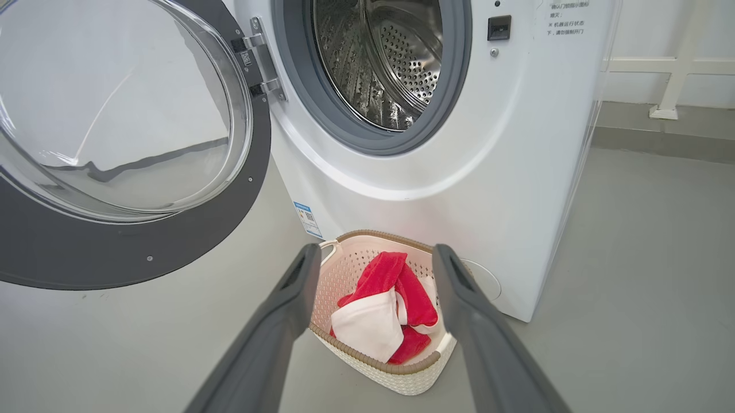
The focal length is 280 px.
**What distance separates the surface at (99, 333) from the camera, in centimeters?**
75.0 cm

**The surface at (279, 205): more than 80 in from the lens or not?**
no

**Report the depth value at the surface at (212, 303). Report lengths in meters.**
0.756 m

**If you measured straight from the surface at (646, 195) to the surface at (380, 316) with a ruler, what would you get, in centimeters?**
83.9 cm

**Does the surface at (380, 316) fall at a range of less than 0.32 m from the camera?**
no

